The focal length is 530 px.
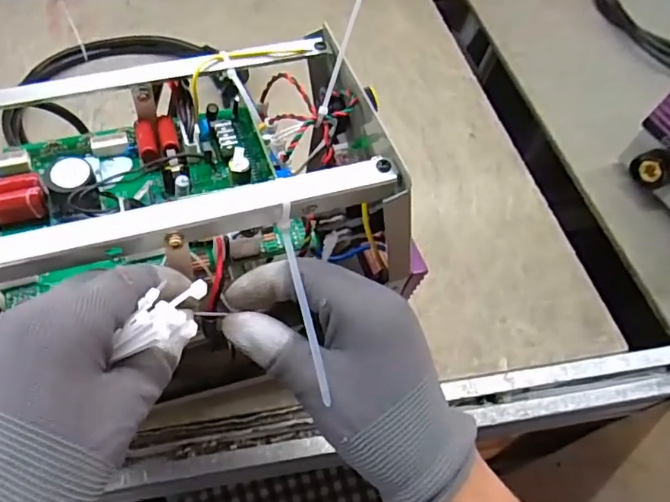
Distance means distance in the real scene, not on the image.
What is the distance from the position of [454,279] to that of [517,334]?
7.2 cm

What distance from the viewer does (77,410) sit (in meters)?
0.195

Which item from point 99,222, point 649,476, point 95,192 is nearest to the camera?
point 99,222

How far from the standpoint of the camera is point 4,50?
0.599 metres

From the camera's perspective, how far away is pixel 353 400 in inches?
9.92

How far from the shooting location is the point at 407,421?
0.254 m

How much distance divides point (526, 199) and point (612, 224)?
85 millimetres

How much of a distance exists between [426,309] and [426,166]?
0.174 meters

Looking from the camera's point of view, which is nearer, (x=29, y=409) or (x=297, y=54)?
(x=29, y=409)

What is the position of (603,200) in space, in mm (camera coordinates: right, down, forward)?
(277, -54, 604)

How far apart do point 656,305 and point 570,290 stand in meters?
0.084

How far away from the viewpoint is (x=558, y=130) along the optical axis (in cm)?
65.3

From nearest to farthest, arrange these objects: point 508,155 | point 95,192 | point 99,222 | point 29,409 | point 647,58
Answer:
point 29,409 < point 99,222 < point 95,192 < point 508,155 < point 647,58

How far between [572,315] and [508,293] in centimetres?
5.9

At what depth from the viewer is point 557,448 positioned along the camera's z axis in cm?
69.8

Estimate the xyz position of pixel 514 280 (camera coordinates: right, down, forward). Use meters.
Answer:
(0.166, 0.028, 0.533)

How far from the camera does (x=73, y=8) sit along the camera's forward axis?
648 millimetres

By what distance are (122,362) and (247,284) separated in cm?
7.3

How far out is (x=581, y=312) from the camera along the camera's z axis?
1.732 feet

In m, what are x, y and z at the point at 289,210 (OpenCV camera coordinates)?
(-0.023, -0.020, 0.258)

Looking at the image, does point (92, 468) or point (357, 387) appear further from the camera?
point (357, 387)

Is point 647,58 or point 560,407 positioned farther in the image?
point 647,58

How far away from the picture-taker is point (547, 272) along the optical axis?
1.785ft
